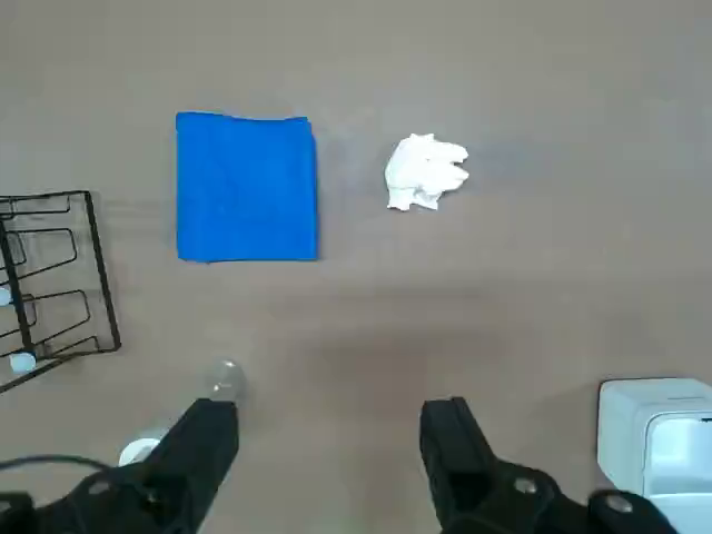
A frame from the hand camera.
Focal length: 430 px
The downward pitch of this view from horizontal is 82°.
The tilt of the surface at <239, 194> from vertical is 88°.
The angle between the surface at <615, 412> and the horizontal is 87°.
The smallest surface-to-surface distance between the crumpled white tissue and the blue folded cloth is 0.090 m.
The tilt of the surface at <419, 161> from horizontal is 4°.
